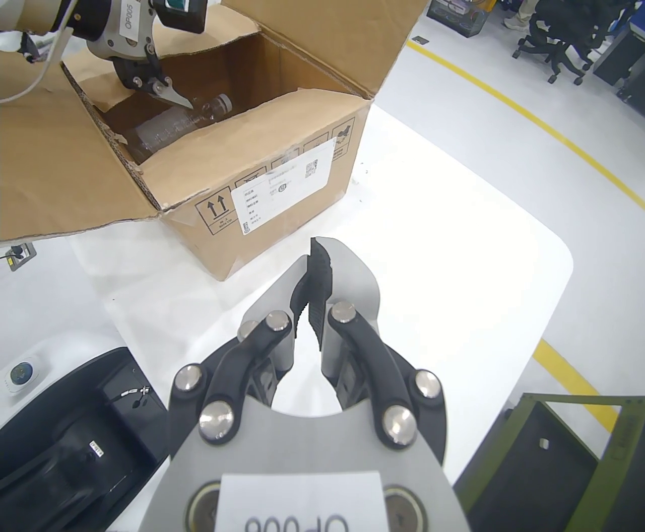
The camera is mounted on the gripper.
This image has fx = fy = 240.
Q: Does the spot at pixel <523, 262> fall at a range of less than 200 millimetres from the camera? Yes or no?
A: No.
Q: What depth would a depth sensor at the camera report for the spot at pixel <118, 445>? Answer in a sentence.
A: Seen from the camera, the spot at pixel <118, 445> lies at a depth of 534 millimetres.
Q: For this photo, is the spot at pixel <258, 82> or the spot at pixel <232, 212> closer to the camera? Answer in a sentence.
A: Between the spot at pixel <258, 82> and the spot at pixel <232, 212>, the one more in the foreground is the spot at pixel <232, 212>.
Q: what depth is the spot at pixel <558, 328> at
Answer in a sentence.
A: The spot at pixel <558, 328> lies at roughly 963 millimetres from the camera.
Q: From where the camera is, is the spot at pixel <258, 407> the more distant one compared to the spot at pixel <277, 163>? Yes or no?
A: No.
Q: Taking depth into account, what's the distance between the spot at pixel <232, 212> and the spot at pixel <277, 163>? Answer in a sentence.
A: Taking depth into account, the spot at pixel <232, 212> and the spot at pixel <277, 163> are 63 millimetres apart.
